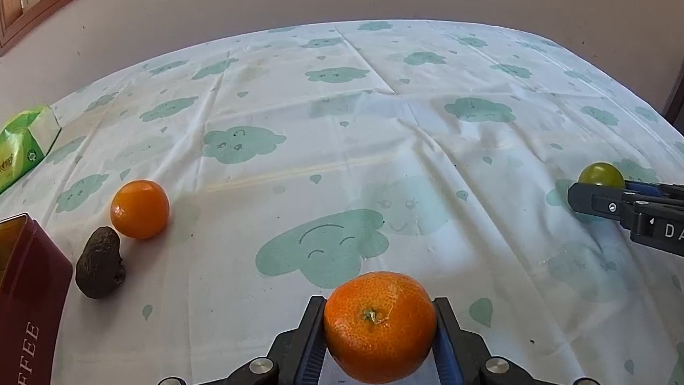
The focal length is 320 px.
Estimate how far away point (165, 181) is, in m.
0.186
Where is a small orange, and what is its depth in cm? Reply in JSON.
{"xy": [380, 317], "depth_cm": 9.3}
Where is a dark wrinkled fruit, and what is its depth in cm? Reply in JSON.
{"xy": [110, 271], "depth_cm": 11.8}
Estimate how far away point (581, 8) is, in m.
0.732
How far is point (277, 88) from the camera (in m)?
0.279
